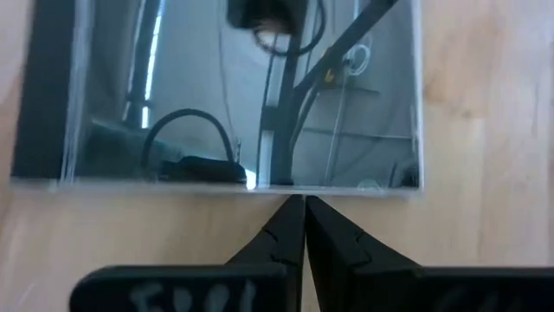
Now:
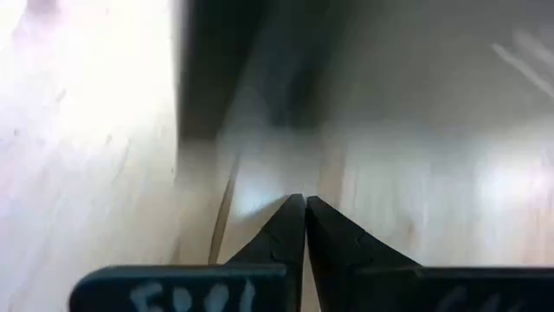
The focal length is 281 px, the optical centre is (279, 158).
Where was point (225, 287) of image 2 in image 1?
on the gripper
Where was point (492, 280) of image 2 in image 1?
on the gripper
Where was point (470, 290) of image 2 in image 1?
on the gripper
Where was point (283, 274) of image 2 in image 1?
on the gripper
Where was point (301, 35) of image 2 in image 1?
out of view
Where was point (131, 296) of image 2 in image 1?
on the gripper
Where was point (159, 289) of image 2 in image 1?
on the gripper
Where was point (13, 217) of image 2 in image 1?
out of view
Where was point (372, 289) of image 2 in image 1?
on the gripper
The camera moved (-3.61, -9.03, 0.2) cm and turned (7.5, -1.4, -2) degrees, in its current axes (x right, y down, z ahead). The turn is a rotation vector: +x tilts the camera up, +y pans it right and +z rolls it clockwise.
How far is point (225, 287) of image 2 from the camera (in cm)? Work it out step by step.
In image 1: it moves with the camera, so can't triangulate
Depth by eye ≈ 3.5 cm
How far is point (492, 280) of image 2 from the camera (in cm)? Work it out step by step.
In image 1: it moves with the camera, so can't triangulate
Depth by eye ≈ 3.5 cm
